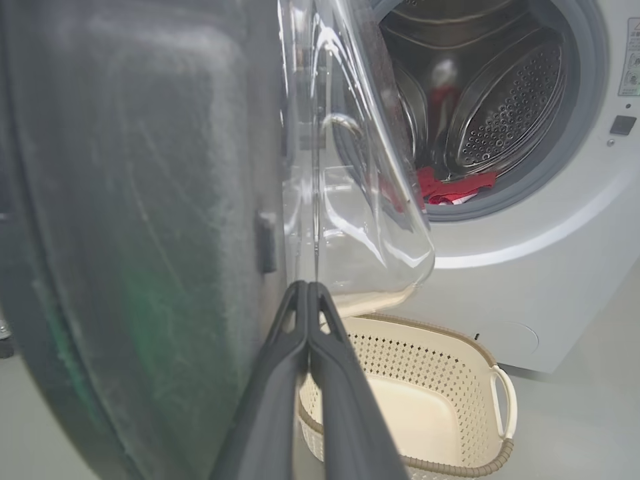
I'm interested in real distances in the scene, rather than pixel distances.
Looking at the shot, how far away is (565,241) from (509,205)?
8.4 cm

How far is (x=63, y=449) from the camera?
38.4 centimetres

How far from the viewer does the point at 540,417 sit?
0.529 metres

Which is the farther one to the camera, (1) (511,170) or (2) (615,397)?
(2) (615,397)

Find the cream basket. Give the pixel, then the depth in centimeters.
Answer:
(476, 347), 44.2 centimeters

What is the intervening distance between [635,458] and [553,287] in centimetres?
32.8

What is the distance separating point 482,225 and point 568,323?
0.221m

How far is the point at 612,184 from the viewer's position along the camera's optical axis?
387 mm

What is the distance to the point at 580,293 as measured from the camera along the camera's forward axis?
1.545 ft

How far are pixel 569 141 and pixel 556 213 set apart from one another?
90 mm

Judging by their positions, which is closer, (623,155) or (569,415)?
(623,155)

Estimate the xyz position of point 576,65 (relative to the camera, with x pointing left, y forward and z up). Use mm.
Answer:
(-267, 349, 183)

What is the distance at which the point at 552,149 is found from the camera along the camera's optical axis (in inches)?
15.53

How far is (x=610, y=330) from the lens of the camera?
720mm

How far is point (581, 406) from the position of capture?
559 mm

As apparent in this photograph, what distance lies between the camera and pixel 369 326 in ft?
1.684

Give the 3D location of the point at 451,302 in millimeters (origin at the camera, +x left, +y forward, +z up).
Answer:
(-214, 540, -102)
